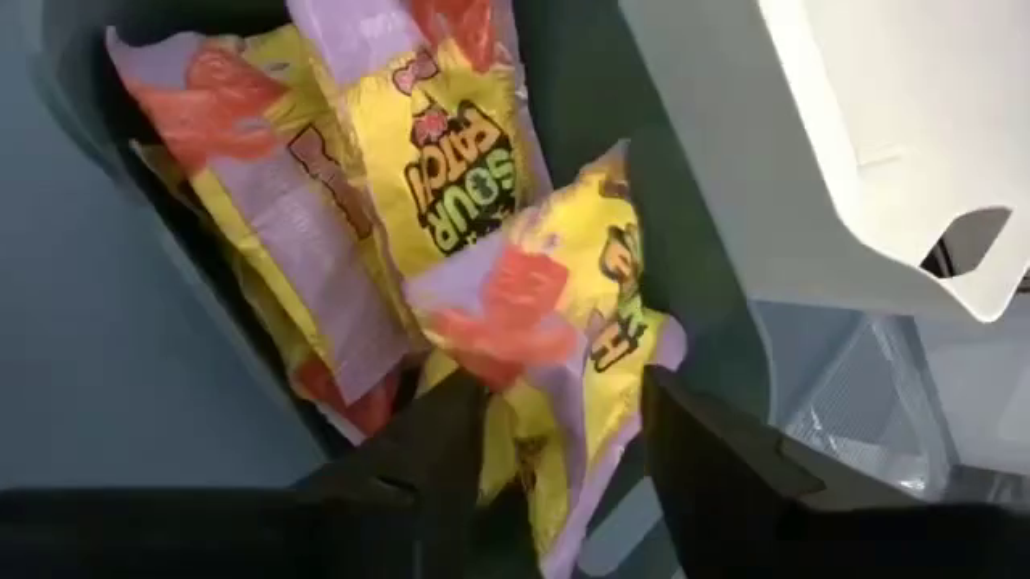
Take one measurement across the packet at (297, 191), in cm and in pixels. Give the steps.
True size ~ 6.6 cm
Edges: (195, 34), (403, 354)
Size in the image = sqrt((403 - 195)**2 + (354 - 34)**2) = 382 px
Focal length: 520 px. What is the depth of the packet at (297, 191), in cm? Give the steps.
Distance = focal length * true size / size in the image = 520 * 6.6 / 382 = 9.0 cm
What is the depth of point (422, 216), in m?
0.10
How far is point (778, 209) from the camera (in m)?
0.18
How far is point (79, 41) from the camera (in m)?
0.07
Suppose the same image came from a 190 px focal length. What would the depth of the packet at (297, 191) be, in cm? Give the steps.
Distance = focal length * true size / size in the image = 190 * 6.6 / 382 = 3.3 cm
